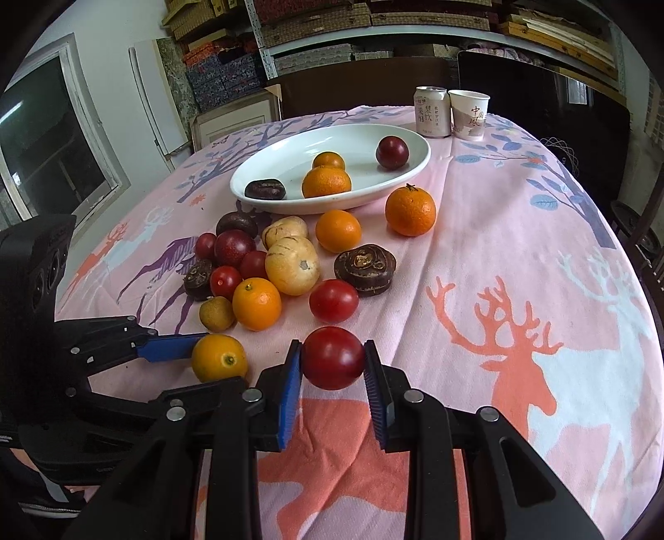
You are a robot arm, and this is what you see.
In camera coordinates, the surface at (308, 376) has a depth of 11.4 cm.
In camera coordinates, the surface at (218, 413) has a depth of 6.5 cm.
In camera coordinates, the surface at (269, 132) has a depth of 55.2 cm.
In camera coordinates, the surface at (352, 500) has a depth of 9.5 cm.
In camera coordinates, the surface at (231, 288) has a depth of 18.8 cm.
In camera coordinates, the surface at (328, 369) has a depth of 10.6 cm.
